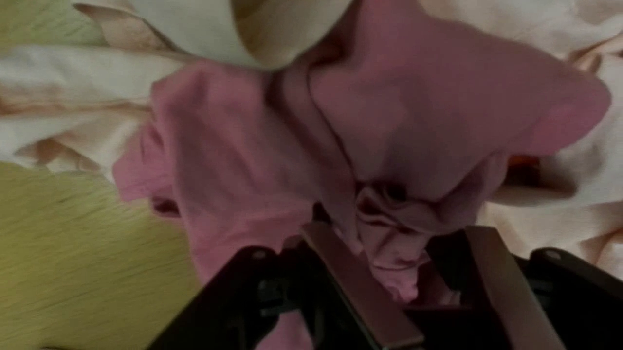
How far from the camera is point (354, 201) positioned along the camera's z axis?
0.467ft

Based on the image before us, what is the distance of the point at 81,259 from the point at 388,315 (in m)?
0.192

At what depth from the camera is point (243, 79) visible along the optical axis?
13.5cm

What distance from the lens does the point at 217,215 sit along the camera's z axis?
157 mm

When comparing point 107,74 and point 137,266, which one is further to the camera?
point 137,266

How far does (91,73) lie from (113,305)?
0.139m

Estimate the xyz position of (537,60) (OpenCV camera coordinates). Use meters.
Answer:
(0.073, -0.038, 0.117)

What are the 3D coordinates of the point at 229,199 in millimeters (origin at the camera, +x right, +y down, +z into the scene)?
(-36, 10, 154)

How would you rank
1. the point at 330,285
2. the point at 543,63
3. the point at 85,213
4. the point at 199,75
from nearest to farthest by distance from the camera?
the point at 330,285 → the point at 543,63 → the point at 199,75 → the point at 85,213

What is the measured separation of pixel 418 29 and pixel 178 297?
18.9 cm

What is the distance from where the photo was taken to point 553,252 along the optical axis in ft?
0.405

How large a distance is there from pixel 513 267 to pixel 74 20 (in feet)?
0.624

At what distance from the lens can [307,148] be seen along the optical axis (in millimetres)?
141

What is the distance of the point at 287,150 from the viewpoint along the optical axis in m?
0.140

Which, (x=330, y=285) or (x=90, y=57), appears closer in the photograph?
(x=330, y=285)

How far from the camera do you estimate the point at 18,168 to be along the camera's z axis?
18.1cm

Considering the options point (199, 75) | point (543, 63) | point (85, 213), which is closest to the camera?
point (543, 63)

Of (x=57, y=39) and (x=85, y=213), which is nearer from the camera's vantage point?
(x=57, y=39)

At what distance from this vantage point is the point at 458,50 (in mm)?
120

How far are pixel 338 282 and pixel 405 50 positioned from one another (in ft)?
0.268

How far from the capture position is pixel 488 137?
122 mm

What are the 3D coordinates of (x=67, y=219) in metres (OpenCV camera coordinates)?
(-0.132, 0.023, 0.192)

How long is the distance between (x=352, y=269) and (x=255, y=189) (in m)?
0.065
